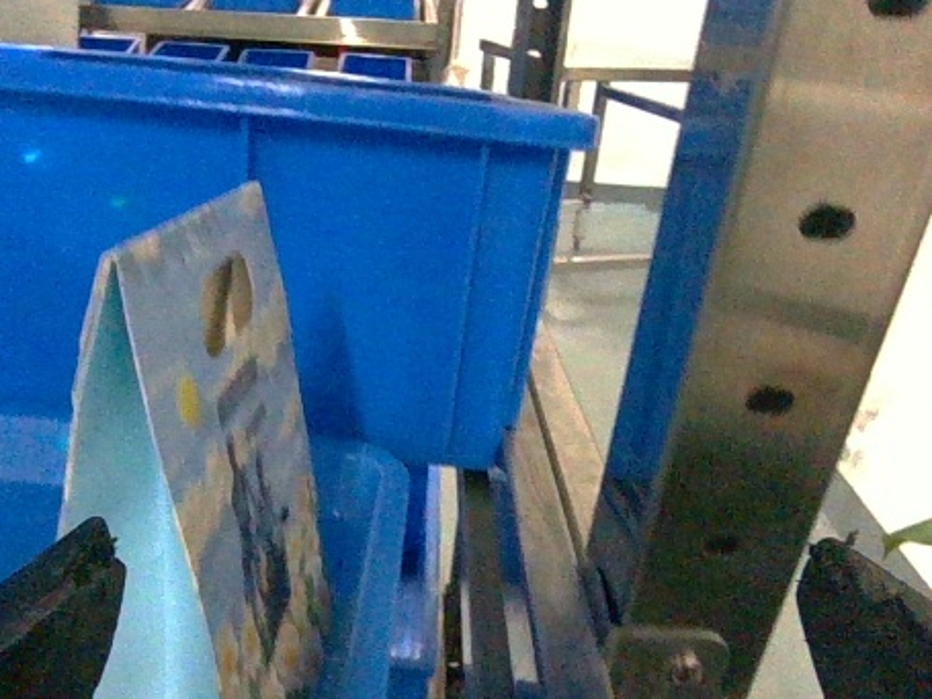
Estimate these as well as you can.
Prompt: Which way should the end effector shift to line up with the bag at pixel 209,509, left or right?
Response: Left

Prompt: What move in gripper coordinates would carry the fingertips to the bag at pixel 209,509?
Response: Left by 5.1 cm / down by 5.1 cm / forward by 6.6 cm

